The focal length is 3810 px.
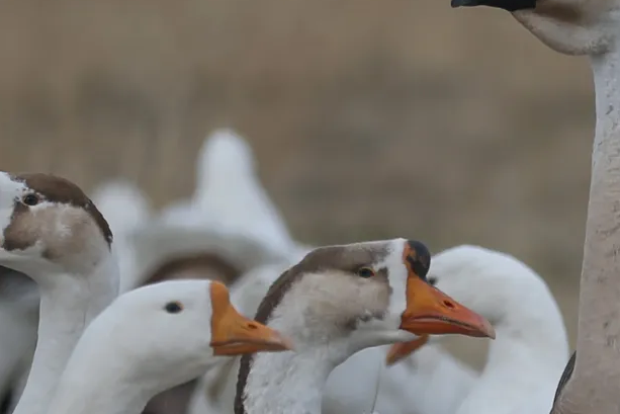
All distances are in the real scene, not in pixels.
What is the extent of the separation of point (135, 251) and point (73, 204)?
6.38m

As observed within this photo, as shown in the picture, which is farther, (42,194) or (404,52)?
(404,52)

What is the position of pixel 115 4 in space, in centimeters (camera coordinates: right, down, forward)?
(-161, -168, 3159)

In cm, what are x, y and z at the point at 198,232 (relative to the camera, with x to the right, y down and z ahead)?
(-46, 11, 1589)

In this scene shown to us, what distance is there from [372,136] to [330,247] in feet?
72.7

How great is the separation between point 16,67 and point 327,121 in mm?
2950

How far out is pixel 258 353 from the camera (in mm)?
8731

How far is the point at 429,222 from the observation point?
26082 millimetres

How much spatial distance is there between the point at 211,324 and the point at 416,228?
17041 millimetres

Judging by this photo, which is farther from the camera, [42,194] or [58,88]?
[58,88]

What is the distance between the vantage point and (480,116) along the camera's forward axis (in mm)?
31086

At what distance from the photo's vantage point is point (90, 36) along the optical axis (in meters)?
30.7

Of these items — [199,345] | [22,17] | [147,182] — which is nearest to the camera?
[199,345]

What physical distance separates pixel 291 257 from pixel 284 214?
34.4 ft

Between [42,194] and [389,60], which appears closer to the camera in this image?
[42,194]

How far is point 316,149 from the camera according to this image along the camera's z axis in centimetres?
2997

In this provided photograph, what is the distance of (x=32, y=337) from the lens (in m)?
14.6

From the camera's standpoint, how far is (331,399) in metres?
12.7

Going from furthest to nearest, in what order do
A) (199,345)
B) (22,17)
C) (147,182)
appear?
(22,17)
(147,182)
(199,345)

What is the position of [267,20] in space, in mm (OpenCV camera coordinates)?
(-355, -1554, 31795)

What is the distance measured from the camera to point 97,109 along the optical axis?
94.9 ft

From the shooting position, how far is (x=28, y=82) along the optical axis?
2924 cm

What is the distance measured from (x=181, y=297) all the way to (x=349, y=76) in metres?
23.1
